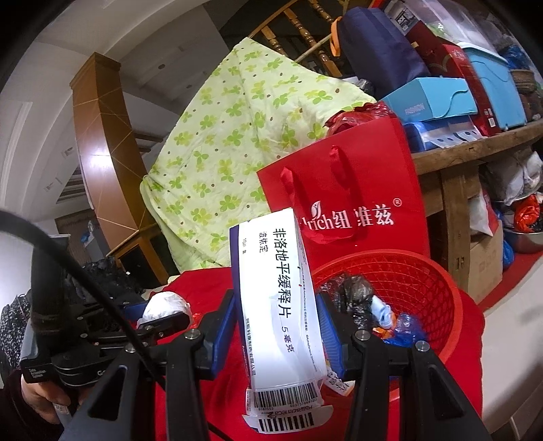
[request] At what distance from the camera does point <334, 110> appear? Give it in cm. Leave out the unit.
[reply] 55.5
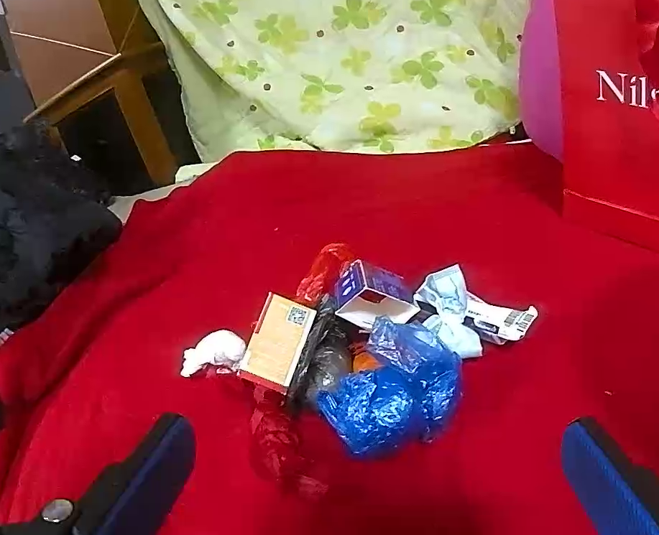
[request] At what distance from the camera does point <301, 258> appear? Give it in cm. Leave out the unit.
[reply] 64.0
